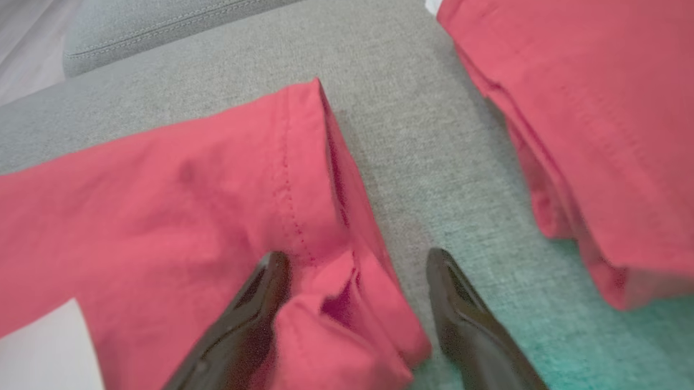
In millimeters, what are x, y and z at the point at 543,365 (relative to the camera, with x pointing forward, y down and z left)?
(77, 40, -46)

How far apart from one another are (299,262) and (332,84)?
9.4cm

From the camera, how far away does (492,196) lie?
0.109 metres

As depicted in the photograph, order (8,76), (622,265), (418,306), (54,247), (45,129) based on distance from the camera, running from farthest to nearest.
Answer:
1. (8,76)
2. (45,129)
3. (54,247)
4. (418,306)
5. (622,265)

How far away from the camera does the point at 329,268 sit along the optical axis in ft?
0.307

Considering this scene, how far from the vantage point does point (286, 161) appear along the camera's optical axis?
0.106 m

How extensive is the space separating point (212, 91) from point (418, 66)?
10.0cm

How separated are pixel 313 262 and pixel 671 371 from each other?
0.292ft

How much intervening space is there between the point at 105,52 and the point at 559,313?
0.487 metres

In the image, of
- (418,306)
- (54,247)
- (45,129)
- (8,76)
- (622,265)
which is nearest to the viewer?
(622,265)

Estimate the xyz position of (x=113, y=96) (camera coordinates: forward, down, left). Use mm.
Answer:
(205, -55, 132)

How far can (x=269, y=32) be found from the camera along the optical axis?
22.3 cm

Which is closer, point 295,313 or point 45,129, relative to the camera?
point 295,313

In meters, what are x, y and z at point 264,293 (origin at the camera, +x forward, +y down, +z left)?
(0.086, 0.024, 0.021)

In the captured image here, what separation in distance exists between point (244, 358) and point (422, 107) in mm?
110

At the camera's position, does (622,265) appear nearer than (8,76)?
Yes

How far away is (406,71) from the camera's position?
0.159 meters

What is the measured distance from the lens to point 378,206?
4.47 inches

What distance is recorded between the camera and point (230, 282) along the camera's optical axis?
0.098 m

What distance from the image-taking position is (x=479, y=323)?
0.074 metres

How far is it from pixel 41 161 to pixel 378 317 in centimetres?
18.8

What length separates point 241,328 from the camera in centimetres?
7.6

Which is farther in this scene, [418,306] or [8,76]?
[8,76]
